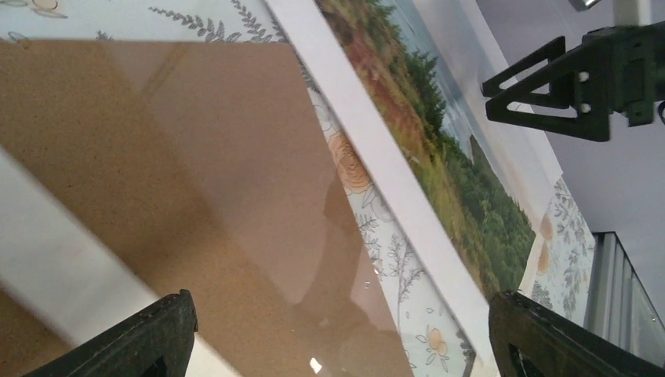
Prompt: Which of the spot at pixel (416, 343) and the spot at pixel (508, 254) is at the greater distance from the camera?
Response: spot at pixel (508, 254)

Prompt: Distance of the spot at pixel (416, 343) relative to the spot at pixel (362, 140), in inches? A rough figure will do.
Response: 5

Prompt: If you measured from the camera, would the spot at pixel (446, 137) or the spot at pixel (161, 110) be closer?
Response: spot at pixel (161, 110)

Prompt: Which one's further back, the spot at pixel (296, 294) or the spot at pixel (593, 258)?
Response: spot at pixel (593, 258)

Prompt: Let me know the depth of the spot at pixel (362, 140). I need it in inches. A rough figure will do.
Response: 9

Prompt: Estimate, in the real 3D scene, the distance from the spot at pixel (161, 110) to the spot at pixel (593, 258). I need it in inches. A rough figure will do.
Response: 21

